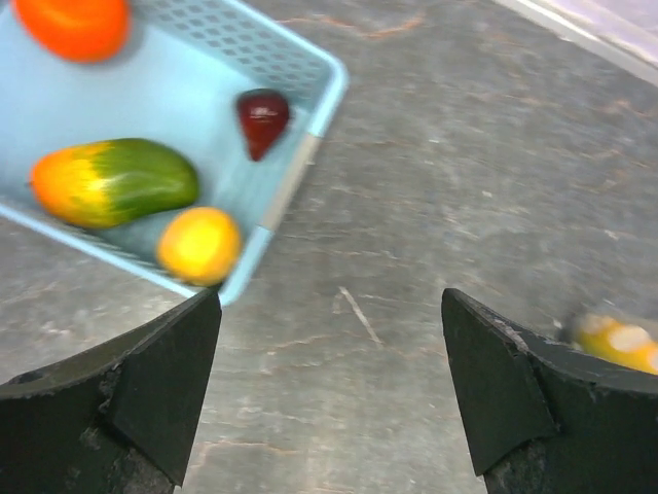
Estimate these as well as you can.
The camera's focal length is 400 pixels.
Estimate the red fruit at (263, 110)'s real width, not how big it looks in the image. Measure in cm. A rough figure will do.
4 centimetres

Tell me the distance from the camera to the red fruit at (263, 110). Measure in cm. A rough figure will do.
33 centimetres

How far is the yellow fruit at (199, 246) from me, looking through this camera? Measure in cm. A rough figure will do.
29 centimetres

